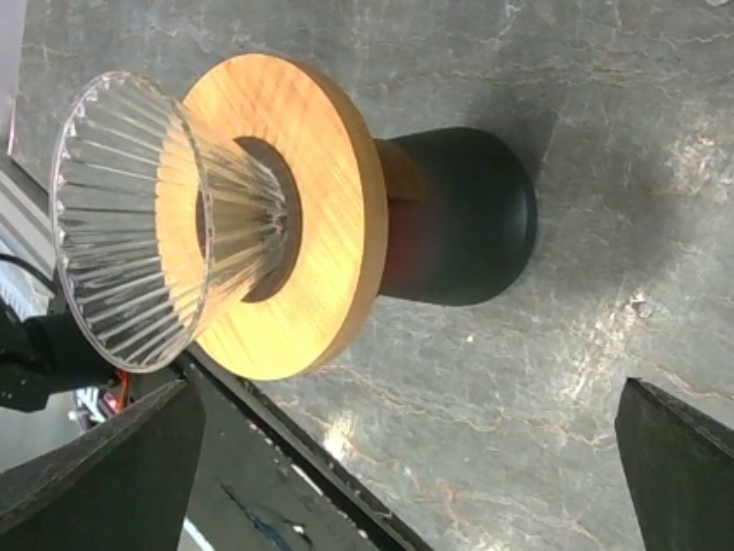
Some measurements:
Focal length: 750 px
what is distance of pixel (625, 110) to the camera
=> 32.8 centimetres.
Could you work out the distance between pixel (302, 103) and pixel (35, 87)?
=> 53.0 centimetres.
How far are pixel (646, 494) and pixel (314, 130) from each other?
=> 16.9 centimetres.
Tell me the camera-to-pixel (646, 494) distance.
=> 12.8 centimetres.
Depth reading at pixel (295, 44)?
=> 46.7 centimetres.
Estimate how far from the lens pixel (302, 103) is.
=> 25.8 centimetres.
